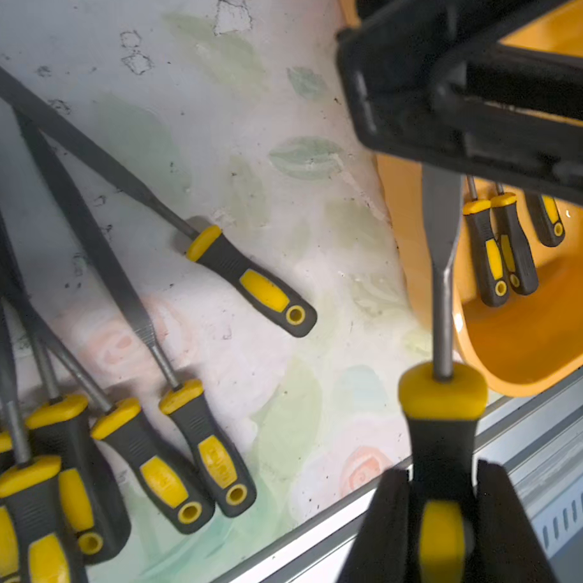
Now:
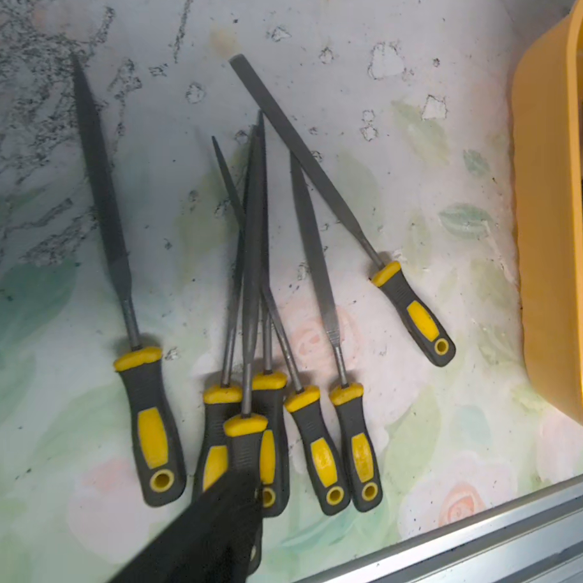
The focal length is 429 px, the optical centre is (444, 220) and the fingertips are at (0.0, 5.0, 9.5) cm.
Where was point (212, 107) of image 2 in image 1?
out of view
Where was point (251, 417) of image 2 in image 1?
[32, 464]
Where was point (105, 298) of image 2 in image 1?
out of view
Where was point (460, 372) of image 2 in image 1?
[335, 334]
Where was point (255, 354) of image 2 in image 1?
[22, 386]
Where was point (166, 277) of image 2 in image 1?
out of view
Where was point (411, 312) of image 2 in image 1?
[246, 283]
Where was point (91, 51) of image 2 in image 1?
out of view
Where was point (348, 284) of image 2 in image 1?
[157, 266]
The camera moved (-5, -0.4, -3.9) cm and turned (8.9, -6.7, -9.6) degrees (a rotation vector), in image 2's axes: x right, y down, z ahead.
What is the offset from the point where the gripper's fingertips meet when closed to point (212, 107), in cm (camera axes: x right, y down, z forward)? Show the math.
Same point in image 1: out of view, so can't triangulate
Estimated depth: about 19.4 cm
Right of the camera: about -10.5 cm
Down from the camera: about -4.8 cm
From the fingertips = (right, down, depth) - fingertips = (-10.5, -4.8, 19.4) - (0.0, 5.0, 9.5) = (-10.5, -9.8, 9.9) cm
Between the fingers? no
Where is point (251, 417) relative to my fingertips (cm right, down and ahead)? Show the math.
Same point in image 1: (32, 464)
Lens distortion: small
Corrected for the turn = (32, 464) rotated by (-8.9, 6.7, 9.6) degrees = (51, 458)
Shift in x = 51 - 251 = -200 px
Pixels from centre = 51 - 444 = -393 px
Depth = (focal length * move right - pixels from centre * move ahead) / shift = (429 * (-5) - (-393) * (-3.9)) / (-200) = (-2145 - 1532.7) / (-200) = -3677.7 / (-200) = 18.4 cm
Right of the camera: about -8.3 cm
Down from the camera: about 7.9 cm
From the fingertips = (right, down, depth) - fingertips = (-8.3, 7.9, 18.4) - (0.0, 5.0, 9.5) = (-8.3, 2.9, 8.9) cm
Between the fingers? no
